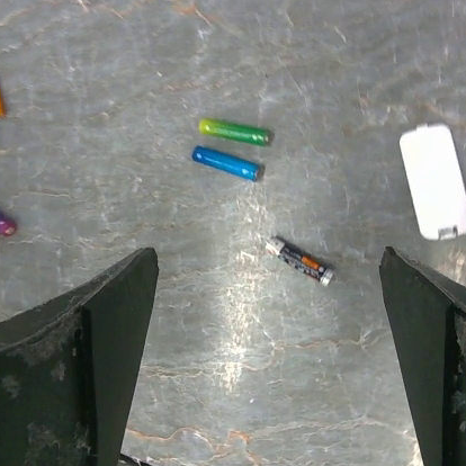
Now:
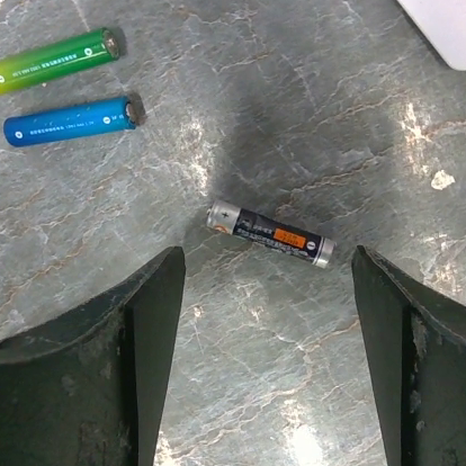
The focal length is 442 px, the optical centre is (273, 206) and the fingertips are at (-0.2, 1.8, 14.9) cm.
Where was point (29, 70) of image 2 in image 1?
[222, 130]
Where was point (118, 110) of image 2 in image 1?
[251, 169]
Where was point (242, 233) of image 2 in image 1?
[284, 254]
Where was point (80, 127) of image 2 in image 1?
[228, 167]
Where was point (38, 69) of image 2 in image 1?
[227, 132]
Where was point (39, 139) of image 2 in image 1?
[206, 162]
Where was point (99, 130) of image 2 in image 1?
[236, 173]
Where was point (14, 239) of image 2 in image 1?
[159, 202]
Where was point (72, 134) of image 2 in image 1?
[223, 168]
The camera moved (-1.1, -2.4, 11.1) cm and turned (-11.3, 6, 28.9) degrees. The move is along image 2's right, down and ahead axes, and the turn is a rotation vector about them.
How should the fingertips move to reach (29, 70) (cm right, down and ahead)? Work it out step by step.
Match in image 1: (222, 130)
Lens distortion: small
Corrected for the turn = (222, 130) rotated by (11.3, -6, -28.9) degrees = (117, 86)
Disparity in x = 117 - 29 = 88 px
Pixels from centre = 117 - 273 = -156 px
Depth = (focal length * move right - pixels from centre * move ahead) / disparity = (442 * (-1.1) - (-156) * 11.1) / 88 = (-486.2 - (-1731.6)) / 88 = 1245.4 / 88 = 14.2 cm
Right of the camera = (x - centre x) * depth / focal length = (29 - 273) * 14.2 / 442 = -7.8 cm
Down from the camera = (y - centre y) * depth / focal length = (70 - 206) * 14.2 / 442 = -4.4 cm
Offset = (right, down, depth) - fingertips = (-7.8, -4.4, 14.2) - (-0.2, 1.8, 14.9) = (-7.6, -6.2, -0.7) cm
Between the fingers? no
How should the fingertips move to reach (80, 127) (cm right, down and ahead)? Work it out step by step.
Match in image 1: (228, 167)
Lens distortion: small
Corrected for the turn = (228, 167) rotated by (11.3, -6, -28.9) degrees = (144, 119)
Disparity in x = 144 - 80 = 64 px
Pixels from centre = 144 - 273 = -129 px
Depth = (focal length * move right - pixels from centre * move ahead) / disparity = (442 * (-1.1) - (-129) * 11.1) / 64 = (-486.2 - (-1431.9)) / 64 = 945.7 / 64 = 14.8 cm
Right of the camera = (x - centre x) * depth / focal length = (80 - 273) * 14.8 / 442 = -6.5 cm
Down from the camera = (y - centre y) * depth / focal length = (127 - 206) * 14.8 / 442 = -2.6 cm
Offset = (right, down, depth) - fingertips = (-6.5, -2.6, 14.8) - (-0.2, 1.8, 14.9) = (-6.3, -4.4, -0.1) cm
Between the fingers? no
